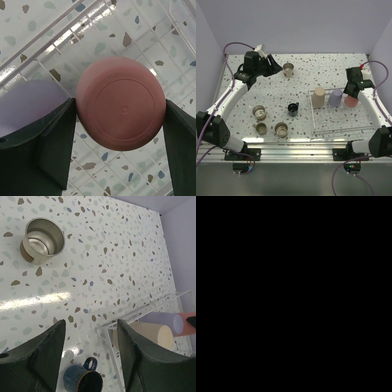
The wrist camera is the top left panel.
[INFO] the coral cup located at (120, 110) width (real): 5.6 cm
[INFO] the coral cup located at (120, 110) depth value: 12.2 cm
